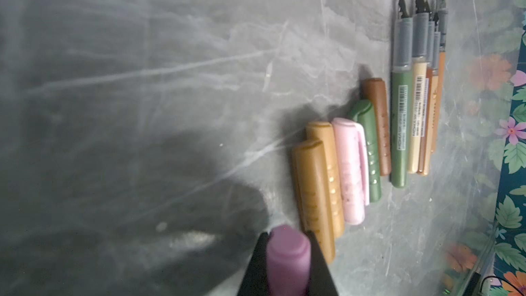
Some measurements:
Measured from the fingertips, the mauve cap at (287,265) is 3 cm away.
